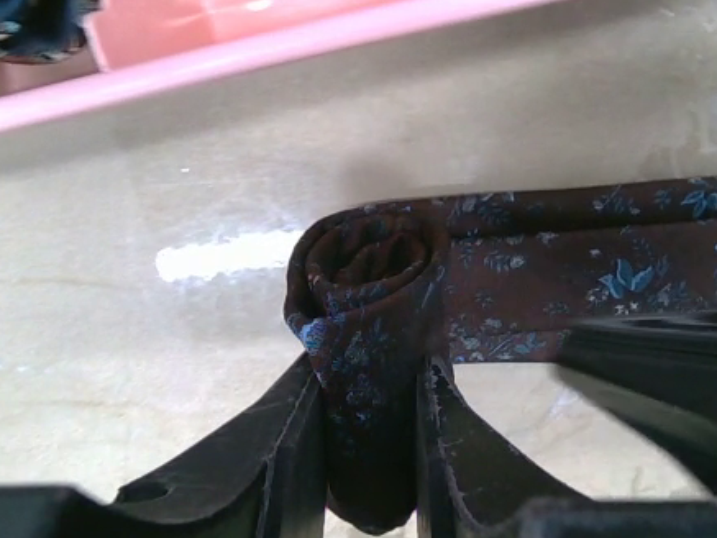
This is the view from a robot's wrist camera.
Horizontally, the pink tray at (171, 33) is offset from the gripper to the left.
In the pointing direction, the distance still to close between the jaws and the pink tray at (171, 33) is 5.2cm.
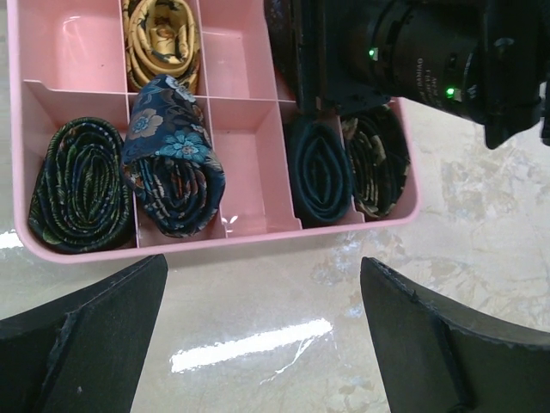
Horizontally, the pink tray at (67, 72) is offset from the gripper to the left.
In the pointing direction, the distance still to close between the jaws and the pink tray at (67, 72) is 20.0cm.
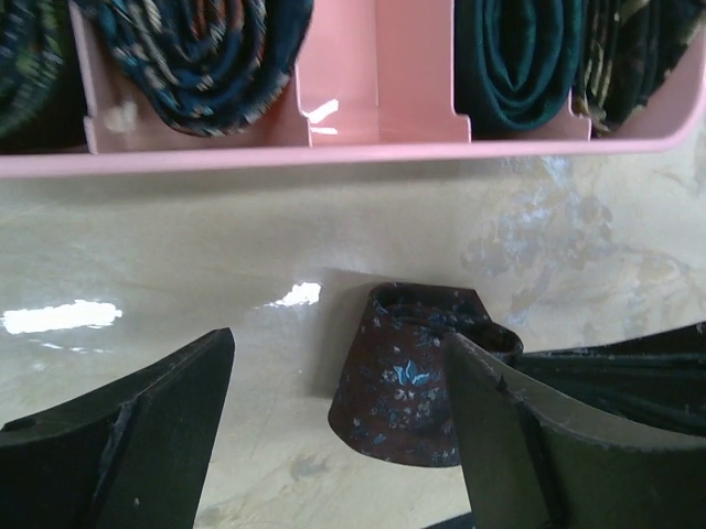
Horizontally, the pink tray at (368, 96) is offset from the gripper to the right.
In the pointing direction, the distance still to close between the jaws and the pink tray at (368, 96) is 12.5cm.
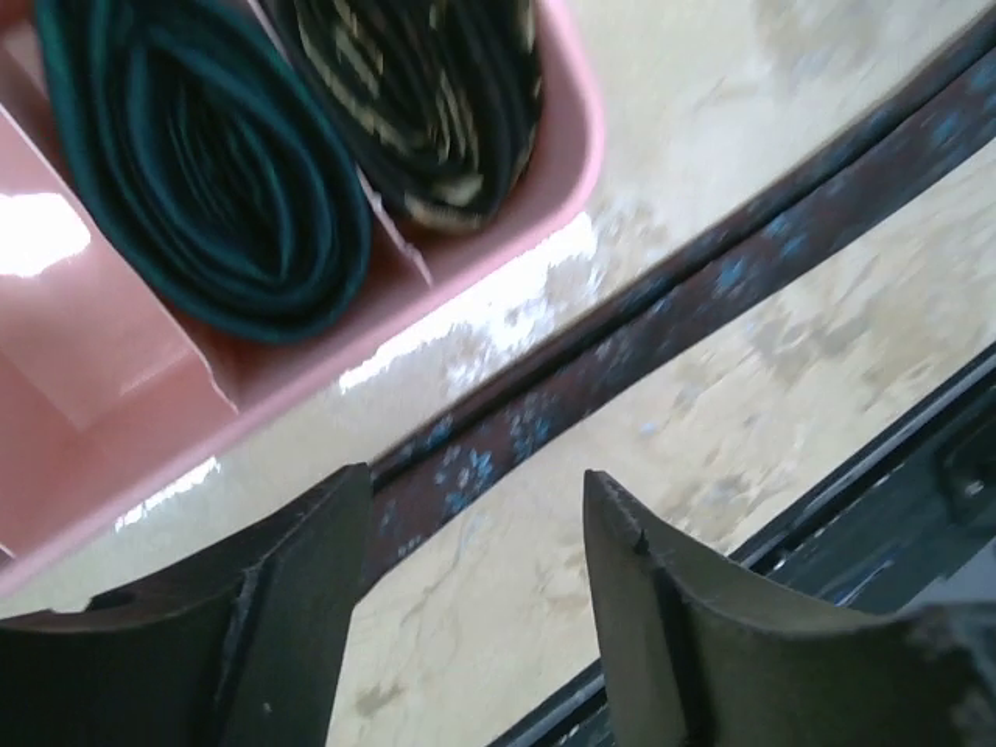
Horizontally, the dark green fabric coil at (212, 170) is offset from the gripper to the left.
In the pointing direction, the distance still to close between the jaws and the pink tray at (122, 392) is 5.5cm.
